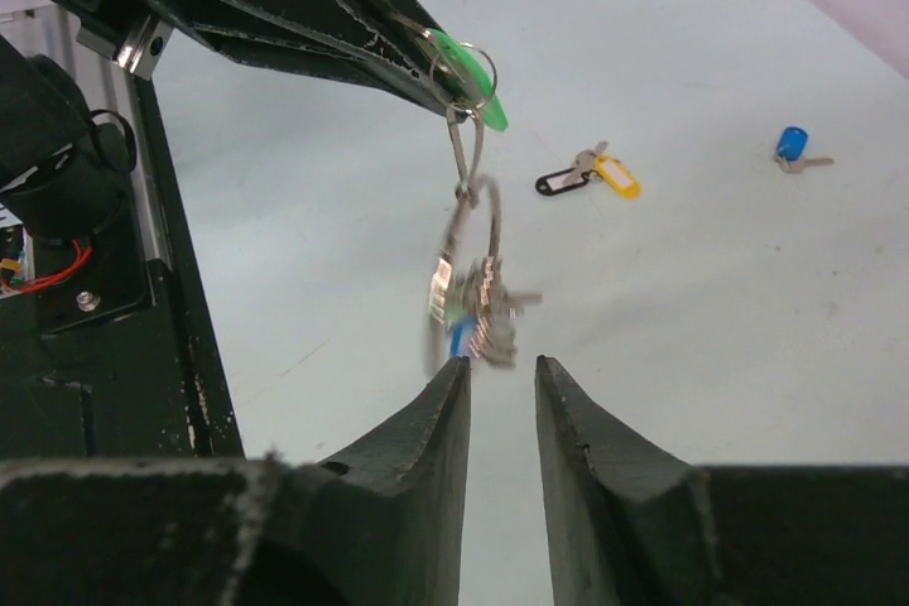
Input: If a cord tied at the lens exactly reached the green tag @ <455, 51>, would it be too short for the yellow tag @ <610, 169>?
Output: yes
Input: Would the yellow tag @ <610, 169> need a longer hook than the green tag @ <455, 51> to pull it in to the camera?
Output: yes
Input: Going straight to the yellow tag @ <610, 169> from the green tag @ <455, 51>, does the wrist move toward the image's left or right side?
Output: right
Input: If the green tag @ <455, 51> drifted to the left in the image and the yellow tag @ <610, 169> didn't move, would the two get closer horizontally?
Output: no
